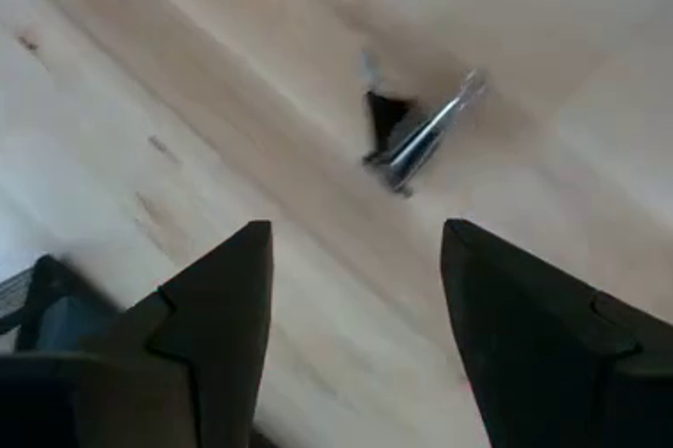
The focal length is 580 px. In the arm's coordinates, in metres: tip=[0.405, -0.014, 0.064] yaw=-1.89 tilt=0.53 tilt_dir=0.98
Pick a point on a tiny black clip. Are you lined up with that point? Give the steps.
Tiny black clip: pixel (420, 130)
Where the gripper would land: (457, 172)
Gap right in the image: about -0.003 m
Gap up in the image: about 0.017 m
Image right, in the arm's axes = (cos(yaw), sin(yaw)) = (cos(-1.89), sin(-1.89)) = (-0.314, -0.949)
Image up, in the arm's axes = (-sin(yaw), cos(yaw)) = (0.949, -0.314)
Move = gap right * image right + gap up * image up = -0.003 * (-0.314, -0.949) + 0.017 * (0.949, -0.314) = (0.017, -0.002) m
New position = tip + move = (0.405, -0.014) + (0.017, -0.002) = (0.422, -0.016) m
Distance to move = sqrt(0.017^2 + (-0.002)^2) = 0.017 m
Lined up (within 0.02 m)? 0.017 < 0.02, so yes
